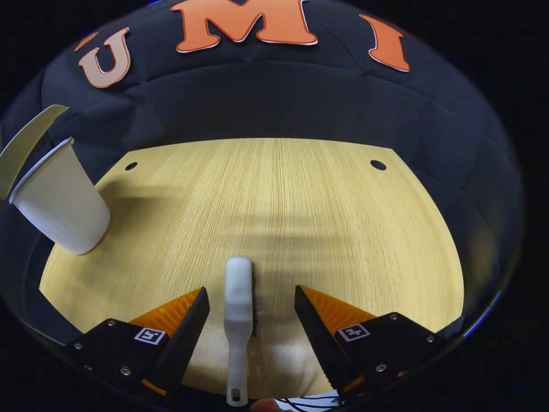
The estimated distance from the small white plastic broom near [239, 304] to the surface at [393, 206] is 13.7 in.
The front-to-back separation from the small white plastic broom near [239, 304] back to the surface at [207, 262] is 2.8 in.
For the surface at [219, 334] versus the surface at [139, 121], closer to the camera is the surface at [219, 334].
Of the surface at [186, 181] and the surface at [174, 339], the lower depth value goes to the surface at [174, 339].
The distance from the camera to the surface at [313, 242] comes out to 10.5 in.
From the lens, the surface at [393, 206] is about 12.8 in away.
